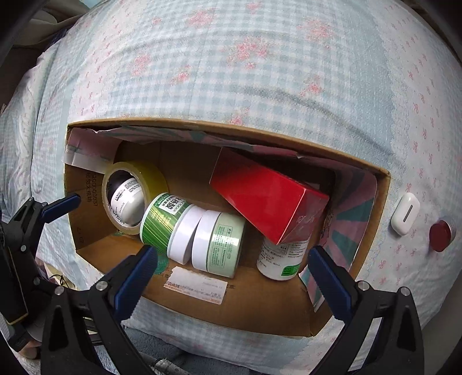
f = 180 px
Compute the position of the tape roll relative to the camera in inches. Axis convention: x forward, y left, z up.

(7.5, 3.6, 0.7)

